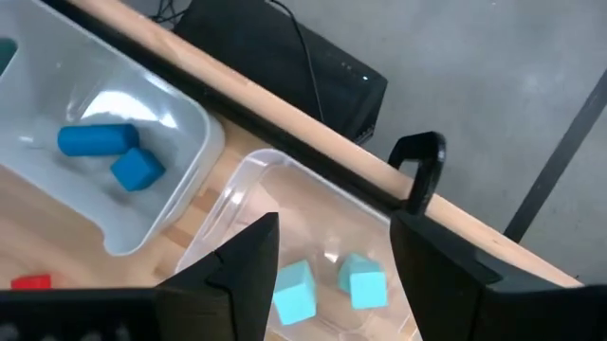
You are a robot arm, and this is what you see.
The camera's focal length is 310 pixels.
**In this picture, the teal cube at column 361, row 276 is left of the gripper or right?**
The teal cube at column 361, row 276? right.

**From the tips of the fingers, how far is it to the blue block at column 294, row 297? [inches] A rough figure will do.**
My estimate: 7 inches.

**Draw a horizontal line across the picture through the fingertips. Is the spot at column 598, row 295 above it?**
No.

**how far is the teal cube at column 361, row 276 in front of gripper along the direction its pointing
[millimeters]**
115 millimeters.

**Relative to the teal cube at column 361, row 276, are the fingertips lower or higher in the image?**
In the image, the fingertips appear higher than the teal cube at column 361, row 276.

